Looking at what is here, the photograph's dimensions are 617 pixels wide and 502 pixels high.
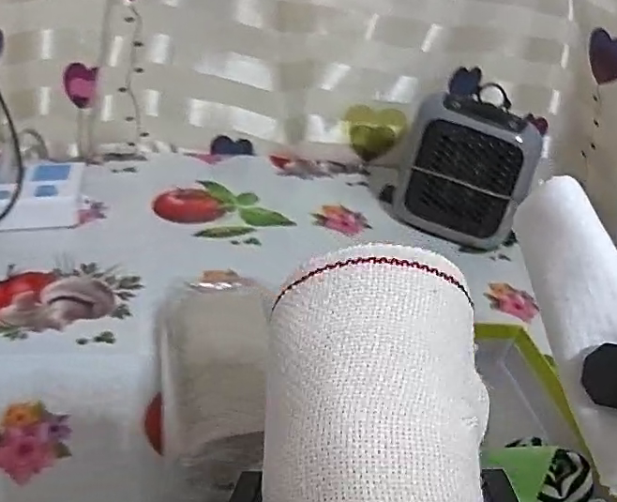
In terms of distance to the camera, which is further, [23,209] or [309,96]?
[309,96]

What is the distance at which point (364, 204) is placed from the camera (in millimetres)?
584

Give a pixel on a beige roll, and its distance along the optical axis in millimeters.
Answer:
(206, 384), 259 millimeters

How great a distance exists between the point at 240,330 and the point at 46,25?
39.0cm

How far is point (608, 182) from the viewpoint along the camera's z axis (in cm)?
61.7

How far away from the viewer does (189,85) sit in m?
0.551

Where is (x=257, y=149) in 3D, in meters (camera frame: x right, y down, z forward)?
(-0.056, -0.110, 0.620)

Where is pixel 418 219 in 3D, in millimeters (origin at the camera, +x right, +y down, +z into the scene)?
(104, -31, 544)

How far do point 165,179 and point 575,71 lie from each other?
1.564ft

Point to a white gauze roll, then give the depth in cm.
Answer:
(369, 433), 9.5 cm

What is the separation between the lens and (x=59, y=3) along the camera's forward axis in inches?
18.55

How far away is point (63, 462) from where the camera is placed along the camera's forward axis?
0.272 metres

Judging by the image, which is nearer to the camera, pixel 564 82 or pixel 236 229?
pixel 236 229

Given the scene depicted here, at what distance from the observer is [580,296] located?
16.1 cm

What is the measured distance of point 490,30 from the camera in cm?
57.8

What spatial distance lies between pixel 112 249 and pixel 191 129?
0.195 meters

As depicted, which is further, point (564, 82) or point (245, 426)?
point (564, 82)

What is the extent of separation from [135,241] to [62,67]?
0.213 metres

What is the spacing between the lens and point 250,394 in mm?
251
